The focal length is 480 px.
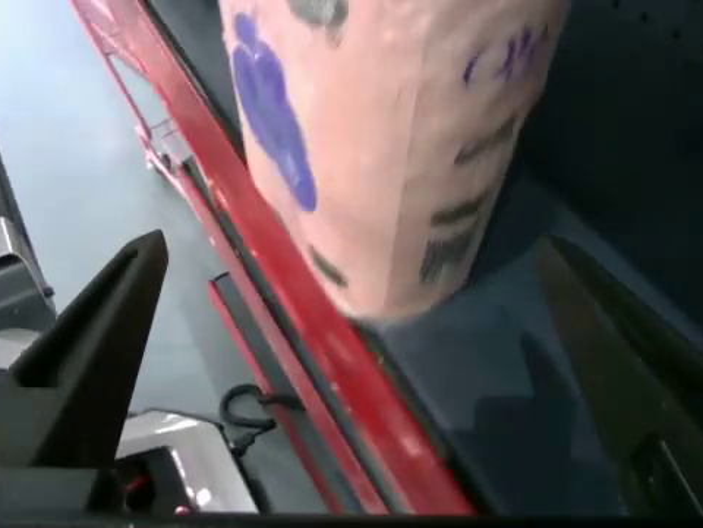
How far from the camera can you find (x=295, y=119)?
15.6 centimetres

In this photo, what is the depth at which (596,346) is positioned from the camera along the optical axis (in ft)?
0.332

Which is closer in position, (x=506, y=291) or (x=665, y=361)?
(x=665, y=361)

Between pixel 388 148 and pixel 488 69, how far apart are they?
0.033 meters

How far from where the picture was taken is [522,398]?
225mm

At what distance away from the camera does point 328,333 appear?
0.255 meters

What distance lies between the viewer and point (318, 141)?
150mm

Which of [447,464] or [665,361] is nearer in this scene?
[665,361]

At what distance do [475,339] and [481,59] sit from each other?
160mm

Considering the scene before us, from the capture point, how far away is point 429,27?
0.331 ft

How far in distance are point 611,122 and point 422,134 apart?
0.753 ft

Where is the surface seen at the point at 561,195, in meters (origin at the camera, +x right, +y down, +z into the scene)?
(0.118, -0.038, 0.281)

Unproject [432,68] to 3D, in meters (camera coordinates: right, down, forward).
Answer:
(0.018, -0.043, 0.109)

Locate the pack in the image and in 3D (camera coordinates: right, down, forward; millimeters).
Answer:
(387, 132), at (10, -35, 129)

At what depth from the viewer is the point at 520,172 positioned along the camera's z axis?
289mm

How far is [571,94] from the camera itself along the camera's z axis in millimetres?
316

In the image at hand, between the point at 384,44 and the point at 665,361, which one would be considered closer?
the point at 665,361

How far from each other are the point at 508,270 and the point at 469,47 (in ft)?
0.565
